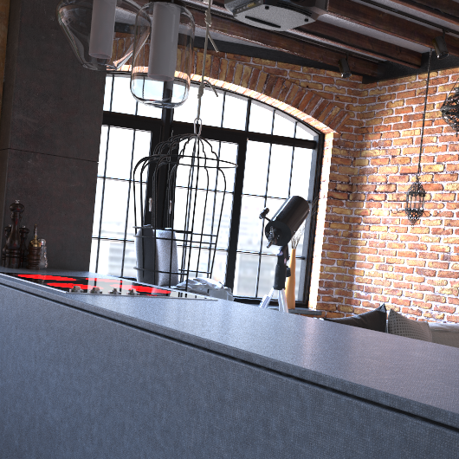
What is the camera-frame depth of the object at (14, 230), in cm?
317.9
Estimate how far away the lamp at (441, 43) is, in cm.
551.7
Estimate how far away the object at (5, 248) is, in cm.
324.0
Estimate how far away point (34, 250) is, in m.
3.214
